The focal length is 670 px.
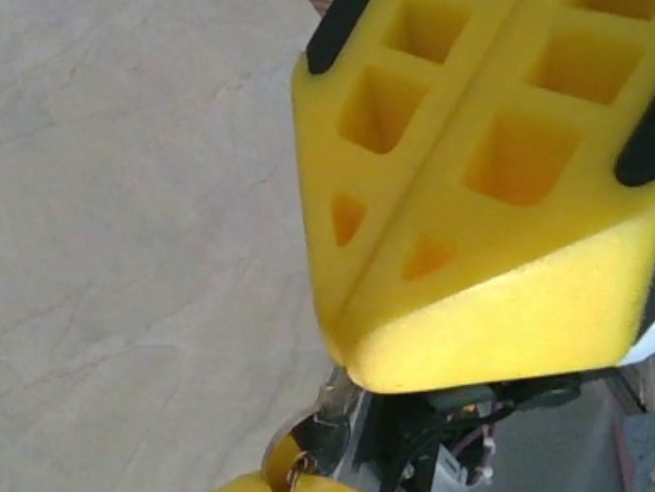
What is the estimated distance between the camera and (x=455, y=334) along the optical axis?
7.8 cm

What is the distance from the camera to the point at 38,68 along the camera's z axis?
34.7 cm

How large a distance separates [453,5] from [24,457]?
25.8 cm

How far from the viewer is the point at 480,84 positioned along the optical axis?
8.0 cm

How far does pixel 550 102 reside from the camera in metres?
0.08

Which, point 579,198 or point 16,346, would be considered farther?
point 16,346

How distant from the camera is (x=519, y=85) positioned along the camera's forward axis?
0.08 m

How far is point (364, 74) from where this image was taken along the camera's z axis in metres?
0.09

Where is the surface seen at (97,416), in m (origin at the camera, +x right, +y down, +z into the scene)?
(-0.106, 0.078, 0.299)

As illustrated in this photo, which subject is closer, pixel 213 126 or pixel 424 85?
pixel 424 85

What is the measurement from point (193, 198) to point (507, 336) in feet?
1.12

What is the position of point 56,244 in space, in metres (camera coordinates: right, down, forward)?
(-0.131, -0.001, 0.316)

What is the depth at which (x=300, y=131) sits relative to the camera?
0.292 feet

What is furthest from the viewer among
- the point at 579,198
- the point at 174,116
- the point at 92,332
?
the point at 174,116

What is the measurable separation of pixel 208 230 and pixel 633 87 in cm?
34.5

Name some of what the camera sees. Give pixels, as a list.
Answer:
- key [307, 446]

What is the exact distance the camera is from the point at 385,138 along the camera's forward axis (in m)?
0.09

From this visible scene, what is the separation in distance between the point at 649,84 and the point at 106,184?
320 millimetres
